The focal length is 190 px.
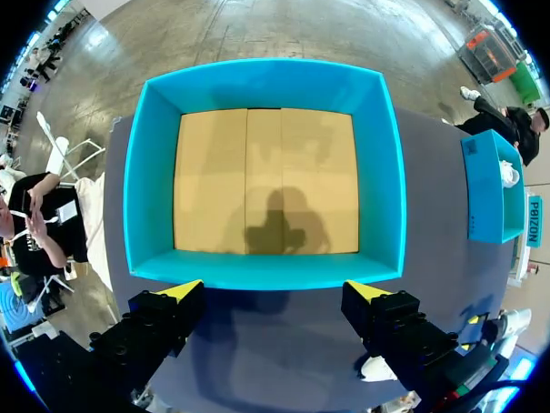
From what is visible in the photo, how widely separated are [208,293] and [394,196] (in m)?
0.365

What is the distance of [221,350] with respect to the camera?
0.336m

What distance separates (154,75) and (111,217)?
154.8cm

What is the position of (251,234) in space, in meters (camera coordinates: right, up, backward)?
(-0.042, -0.049, -0.338)

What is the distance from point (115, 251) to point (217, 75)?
441 mm

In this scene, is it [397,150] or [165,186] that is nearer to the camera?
[397,150]

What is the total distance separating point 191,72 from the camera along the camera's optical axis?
0.218 metres

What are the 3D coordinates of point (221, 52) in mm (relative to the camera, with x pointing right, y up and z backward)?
(-430, 1247, -1136)

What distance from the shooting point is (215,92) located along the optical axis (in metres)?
0.281

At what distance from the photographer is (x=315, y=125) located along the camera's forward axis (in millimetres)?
343

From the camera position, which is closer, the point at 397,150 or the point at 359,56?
the point at 397,150

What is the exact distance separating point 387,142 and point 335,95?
0.132m

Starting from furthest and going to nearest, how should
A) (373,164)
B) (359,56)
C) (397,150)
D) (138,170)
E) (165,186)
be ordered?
(359,56), (165,186), (373,164), (138,170), (397,150)

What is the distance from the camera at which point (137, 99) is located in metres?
1.124

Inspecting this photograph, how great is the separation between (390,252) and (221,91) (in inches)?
14.47

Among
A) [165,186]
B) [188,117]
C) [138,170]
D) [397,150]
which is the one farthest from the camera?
[188,117]

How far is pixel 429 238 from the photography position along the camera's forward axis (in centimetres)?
34.4

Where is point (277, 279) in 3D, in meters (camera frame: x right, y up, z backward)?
(0.003, -0.086, -0.215)

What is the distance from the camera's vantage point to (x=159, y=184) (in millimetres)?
290

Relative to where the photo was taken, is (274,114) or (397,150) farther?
(274,114)

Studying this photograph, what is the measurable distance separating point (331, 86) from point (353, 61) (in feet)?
4.594

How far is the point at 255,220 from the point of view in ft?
1.112

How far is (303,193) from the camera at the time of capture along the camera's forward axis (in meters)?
0.341
